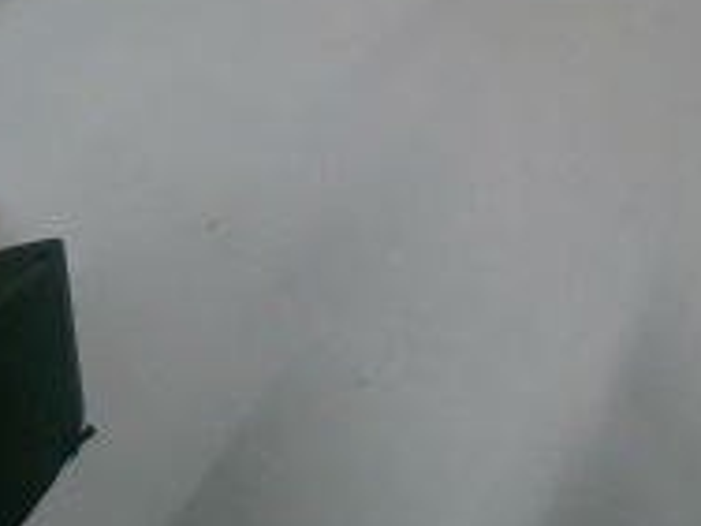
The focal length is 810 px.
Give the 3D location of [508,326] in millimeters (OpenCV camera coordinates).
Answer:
(27, 11, 140)

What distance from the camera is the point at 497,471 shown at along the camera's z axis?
126mm

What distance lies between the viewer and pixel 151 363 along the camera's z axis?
133 millimetres

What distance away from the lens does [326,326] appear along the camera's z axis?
138mm

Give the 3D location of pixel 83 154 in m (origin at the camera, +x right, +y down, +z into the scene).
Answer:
(-0.050, -0.021, 0.155)

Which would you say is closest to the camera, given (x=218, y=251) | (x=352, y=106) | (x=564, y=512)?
(x=564, y=512)

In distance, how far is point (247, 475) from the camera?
124 mm

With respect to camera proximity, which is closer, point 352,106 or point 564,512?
point 564,512

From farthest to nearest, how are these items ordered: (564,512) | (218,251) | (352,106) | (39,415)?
(352,106)
(218,251)
(564,512)
(39,415)

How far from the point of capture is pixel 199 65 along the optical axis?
0.169 m

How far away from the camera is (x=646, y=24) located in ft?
0.604

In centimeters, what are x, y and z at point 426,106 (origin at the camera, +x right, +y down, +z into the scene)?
(1.6, -3.3, 16.6)

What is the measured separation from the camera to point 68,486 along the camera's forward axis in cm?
12.2

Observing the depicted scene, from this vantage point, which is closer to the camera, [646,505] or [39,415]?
[39,415]

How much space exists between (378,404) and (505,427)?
0.067 ft

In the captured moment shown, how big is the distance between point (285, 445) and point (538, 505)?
0.129ft

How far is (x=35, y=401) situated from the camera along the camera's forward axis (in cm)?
8.5

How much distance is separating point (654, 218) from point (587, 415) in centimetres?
4.5

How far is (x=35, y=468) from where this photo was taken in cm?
8.5

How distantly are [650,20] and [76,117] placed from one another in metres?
0.130

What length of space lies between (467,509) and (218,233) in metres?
0.064

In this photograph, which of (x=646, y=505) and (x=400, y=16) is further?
(x=400, y=16)
